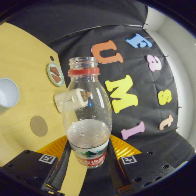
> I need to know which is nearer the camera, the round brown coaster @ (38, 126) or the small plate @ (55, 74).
The round brown coaster is nearer the lens.
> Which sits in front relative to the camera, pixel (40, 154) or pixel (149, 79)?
The closer one is pixel (40, 154).
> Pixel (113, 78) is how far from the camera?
Roughly 84.8 cm from the viewpoint.
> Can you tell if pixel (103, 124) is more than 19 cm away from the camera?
no
